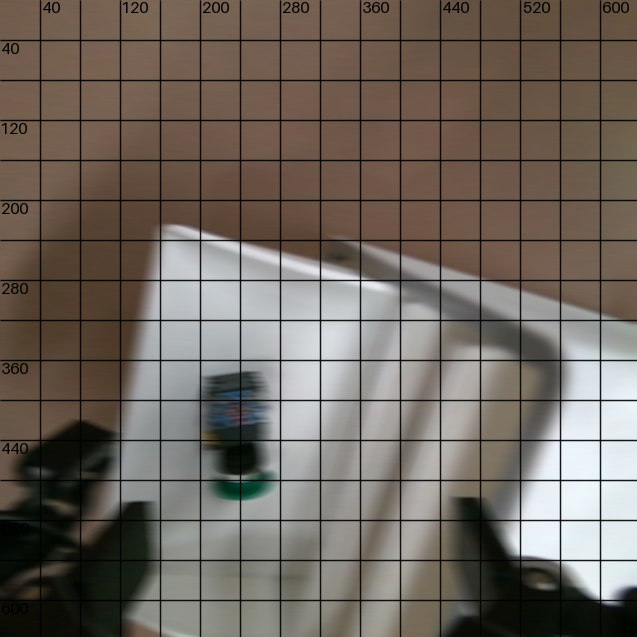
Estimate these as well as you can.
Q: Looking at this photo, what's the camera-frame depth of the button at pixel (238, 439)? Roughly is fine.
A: 32 centimeters.
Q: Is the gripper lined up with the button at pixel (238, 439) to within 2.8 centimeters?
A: No.
